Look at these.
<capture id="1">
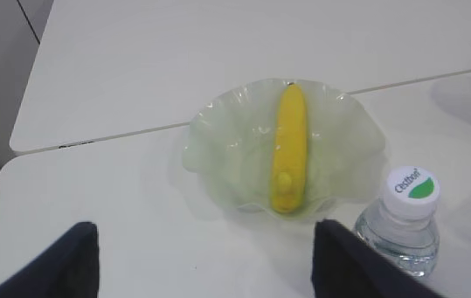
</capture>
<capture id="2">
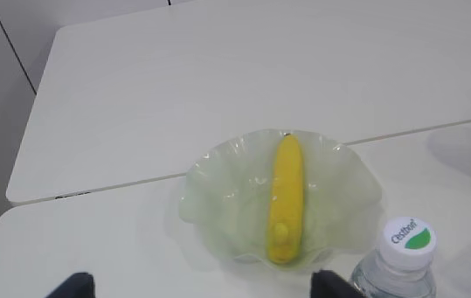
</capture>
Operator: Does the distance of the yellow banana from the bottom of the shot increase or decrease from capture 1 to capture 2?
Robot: Decrease
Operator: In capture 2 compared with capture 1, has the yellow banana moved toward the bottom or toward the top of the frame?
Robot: Toward the bottom
